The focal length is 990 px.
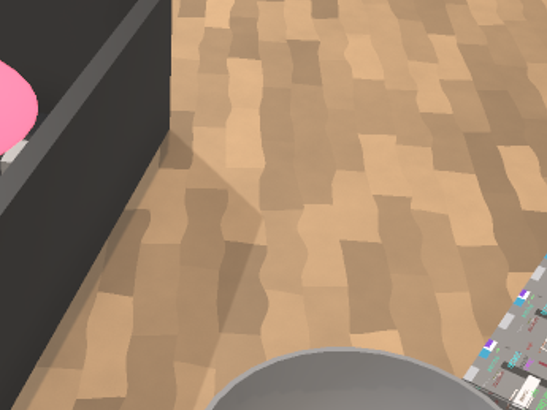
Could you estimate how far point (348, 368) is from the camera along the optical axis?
19.92 inches

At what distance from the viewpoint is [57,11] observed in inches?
27.57

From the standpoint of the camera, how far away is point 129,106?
2.077 feet

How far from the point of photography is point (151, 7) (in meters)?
0.649

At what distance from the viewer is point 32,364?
536 millimetres

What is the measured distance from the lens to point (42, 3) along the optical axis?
69.9cm

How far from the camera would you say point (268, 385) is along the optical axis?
49.3 cm

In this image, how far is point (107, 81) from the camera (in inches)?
22.72
